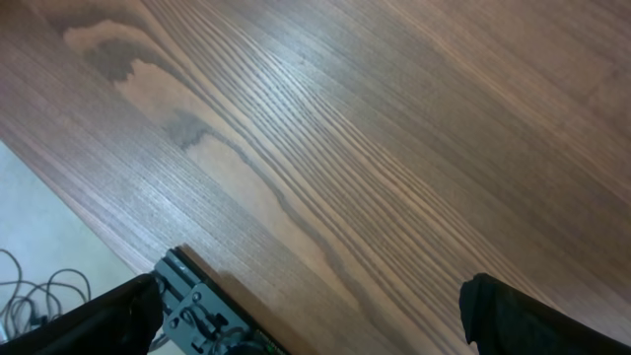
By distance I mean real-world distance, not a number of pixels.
1. how far away is the spot at pixel column 118, row 57 from the spot at pixel column 204, row 172
Around 0.180 meters
2. Checking: how far is the spot at pixel column 50, row 244 from the spot at pixel column 570, row 121?
Around 0.602 meters
3. i need the depth for the spot at pixel column 204, row 172
Around 0.366 meters
4. please estimate depth for the spot at pixel column 570, row 121
Around 0.336 meters
5. depth from camera for the spot at pixel column 329, row 135
Around 0.357 meters
